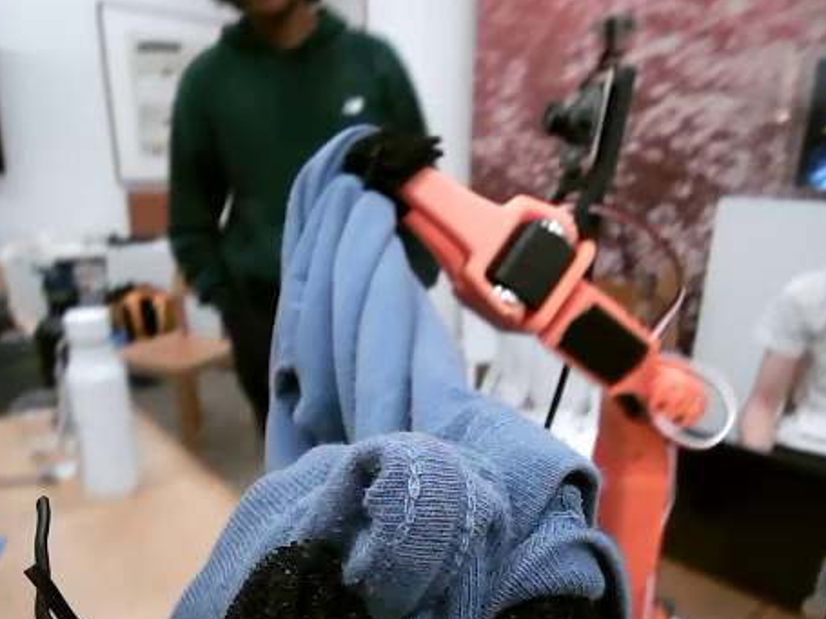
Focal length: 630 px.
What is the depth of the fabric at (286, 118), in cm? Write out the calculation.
Physical size ≈ 50.5 cm
Opposite edges: (171, 238), (368, 35)
Size in pixels = √((368 - 171)² + (238 - 35)²) = 283 px
Distance = focal length × physical size / size in pixels = 630 × 50.5 / 283 = 112.4 cm
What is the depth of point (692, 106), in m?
2.036
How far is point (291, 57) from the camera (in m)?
1.035
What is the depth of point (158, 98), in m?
3.027
